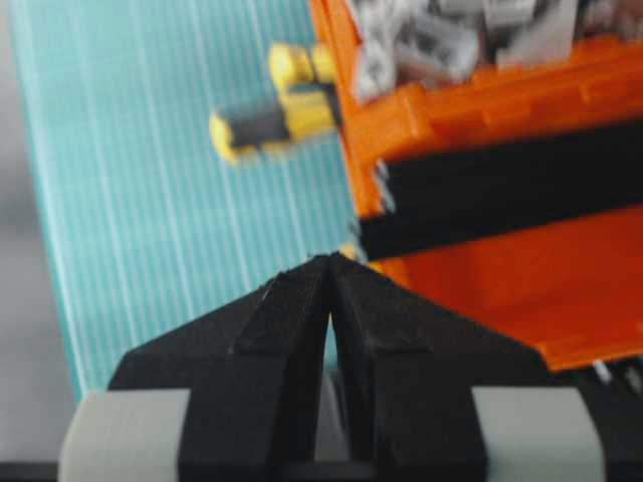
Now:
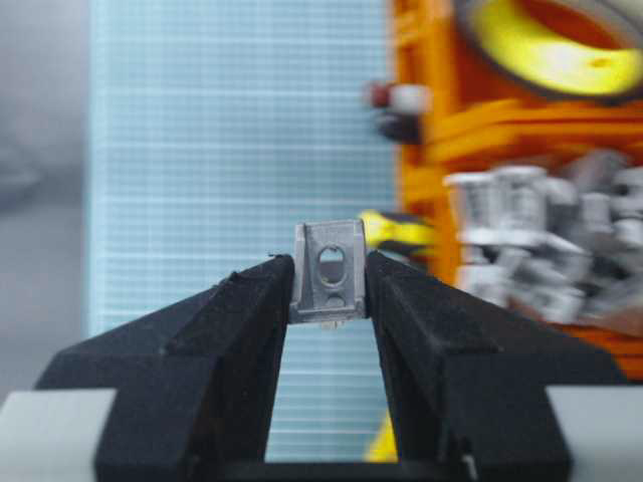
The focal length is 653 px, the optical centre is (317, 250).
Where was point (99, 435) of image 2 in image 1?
on the gripper
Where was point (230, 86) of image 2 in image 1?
out of view
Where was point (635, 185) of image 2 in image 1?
out of view
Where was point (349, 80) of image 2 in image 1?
out of view
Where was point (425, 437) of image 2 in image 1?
on the gripper
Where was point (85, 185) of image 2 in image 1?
[30, 121]
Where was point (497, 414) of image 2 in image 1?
on the gripper
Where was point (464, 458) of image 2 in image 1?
on the gripper
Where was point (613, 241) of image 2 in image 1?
out of view
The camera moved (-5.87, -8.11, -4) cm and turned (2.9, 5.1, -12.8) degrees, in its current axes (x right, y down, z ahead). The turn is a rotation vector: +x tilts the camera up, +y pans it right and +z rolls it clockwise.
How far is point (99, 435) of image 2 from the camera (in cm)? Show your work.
In image 1: it moves with the camera, so can't triangulate
Depth by eye: about 7.4 cm
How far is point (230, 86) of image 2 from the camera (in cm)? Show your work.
In image 1: out of view, so can't triangulate
Depth by eye: about 57.2 cm
